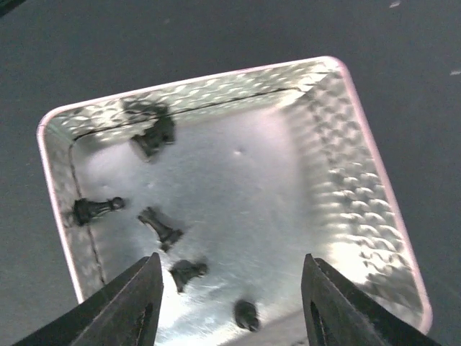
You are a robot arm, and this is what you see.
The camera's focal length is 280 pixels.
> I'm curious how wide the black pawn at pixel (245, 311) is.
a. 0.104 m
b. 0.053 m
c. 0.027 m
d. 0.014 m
d.
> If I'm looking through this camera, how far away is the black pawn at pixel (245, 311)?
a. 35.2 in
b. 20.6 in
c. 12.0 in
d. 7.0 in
d.
